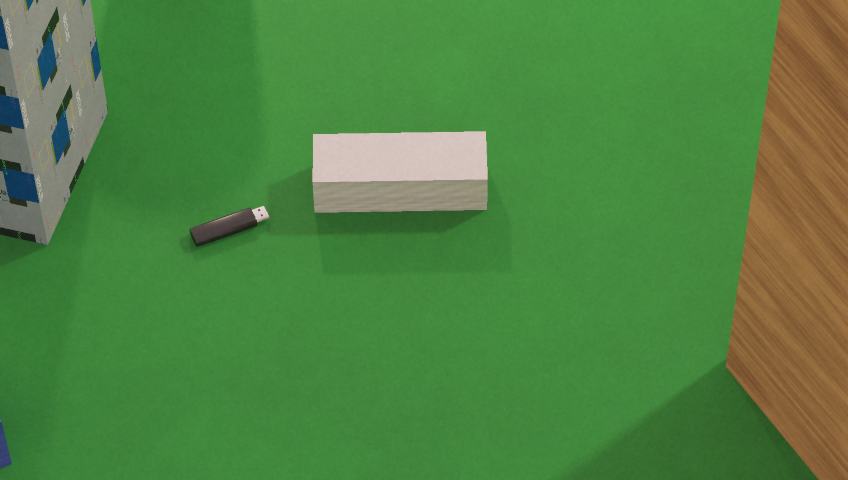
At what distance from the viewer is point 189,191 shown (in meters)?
1.332

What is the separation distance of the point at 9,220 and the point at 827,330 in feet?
1.366

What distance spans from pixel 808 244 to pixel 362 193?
0.883ft

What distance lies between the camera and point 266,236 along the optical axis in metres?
1.314

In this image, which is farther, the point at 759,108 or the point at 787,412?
the point at 759,108

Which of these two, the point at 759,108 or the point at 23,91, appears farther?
the point at 759,108

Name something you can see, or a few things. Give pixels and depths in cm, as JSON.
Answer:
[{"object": "plug", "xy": [227, 225], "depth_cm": 131.1}]

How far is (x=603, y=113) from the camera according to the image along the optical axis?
53.61 inches

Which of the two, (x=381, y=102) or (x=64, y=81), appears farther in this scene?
(x=381, y=102)

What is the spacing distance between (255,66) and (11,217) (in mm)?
164

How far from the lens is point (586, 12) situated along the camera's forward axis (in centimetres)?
140.5

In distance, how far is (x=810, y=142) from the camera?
42.81 inches

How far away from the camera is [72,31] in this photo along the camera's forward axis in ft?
4.192

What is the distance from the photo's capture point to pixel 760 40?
1392 millimetres

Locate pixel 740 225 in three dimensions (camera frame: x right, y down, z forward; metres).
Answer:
(0.159, -0.007, 1.317)

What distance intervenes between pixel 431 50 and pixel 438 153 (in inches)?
3.71

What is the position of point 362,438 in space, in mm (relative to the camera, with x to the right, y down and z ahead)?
(-29, 94, 1241)

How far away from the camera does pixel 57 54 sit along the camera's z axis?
1.263m
